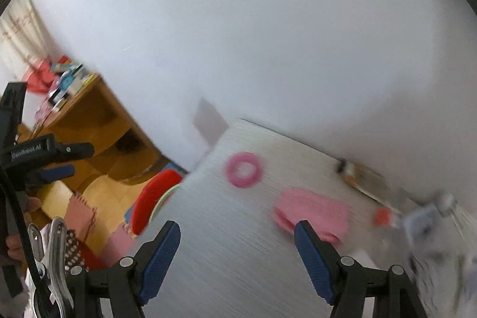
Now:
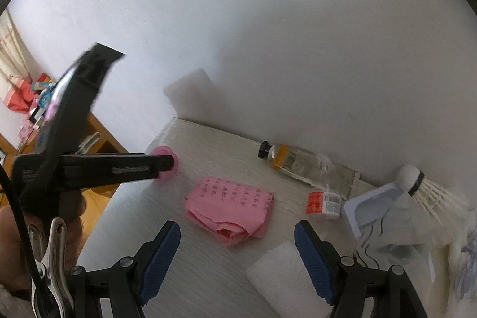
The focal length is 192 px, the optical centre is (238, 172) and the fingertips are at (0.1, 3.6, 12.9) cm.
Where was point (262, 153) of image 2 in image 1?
[339, 170]
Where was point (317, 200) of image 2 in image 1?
[387, 216]
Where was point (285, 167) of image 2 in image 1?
[358, 184]
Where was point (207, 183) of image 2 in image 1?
[293, 193]
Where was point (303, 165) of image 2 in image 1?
[371, 183]
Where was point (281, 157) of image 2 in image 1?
[357, 175]
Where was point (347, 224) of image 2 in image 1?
[406, 236]
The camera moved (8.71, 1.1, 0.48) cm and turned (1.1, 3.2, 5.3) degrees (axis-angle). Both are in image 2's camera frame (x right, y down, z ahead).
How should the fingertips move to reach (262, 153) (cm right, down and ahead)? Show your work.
In image 1: (339, 170)
Lens distortion: too large to triangulate
Depth: about 20.7 cm
Right of the camera = (x - centre x) * depth / focal length = (262 - 238) * 20.7 / 192 = 2.6 cm
Down from the camera = (y - centre y) * depth / focal length = (153 - 172) * 20.7 / 192 = -2.0 cm
Offset = (right, down, depth) - fingertips = (2.6, -2.0, 20.7) - (0.1, 3.6, 12.9) = (2.5, -5.6, 7.8) cm
Would the fingertips close on that exact spot? no
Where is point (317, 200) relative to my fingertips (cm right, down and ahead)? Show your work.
In image 1: (387, 216)
Lens distortion: too large to triangulate
Depth: about 16.2 cm
Right of the camera: about 7.2 cm
Down from the camera: about 2.6 cm
Offset = (right, down, depth) - fingertips = (7.2, 2.6, 16.2) - (0.1, 3.6, 12.9) = (7.1, -1.0, 3.3) cm
Would the fingertips close on that exact spot? no
